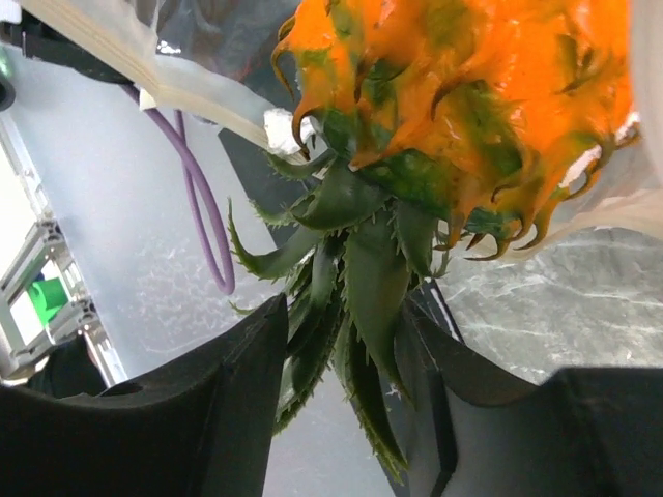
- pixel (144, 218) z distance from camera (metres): 0.495
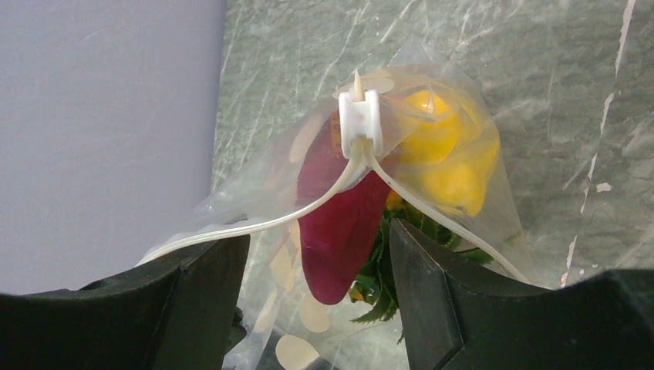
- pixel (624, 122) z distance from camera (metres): 0.217
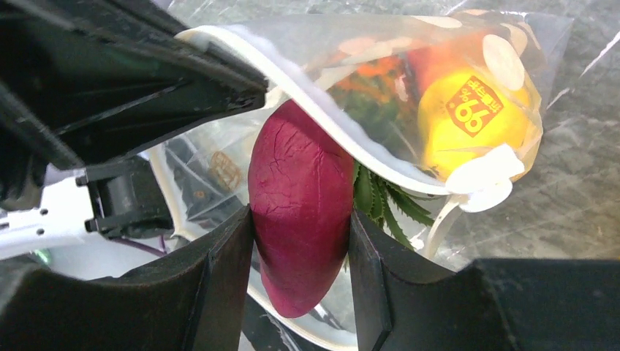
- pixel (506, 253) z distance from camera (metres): 0.282
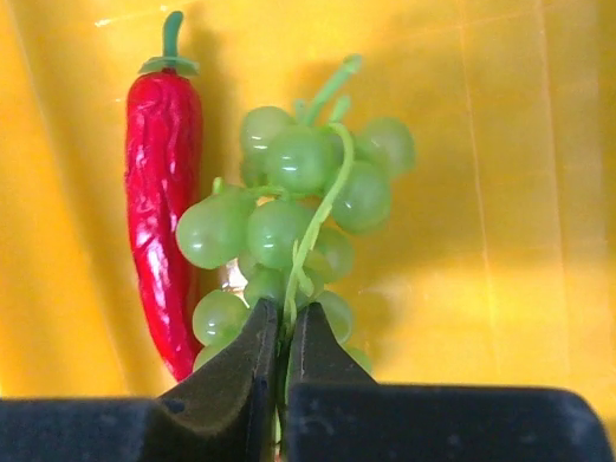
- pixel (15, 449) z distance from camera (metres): 0.031
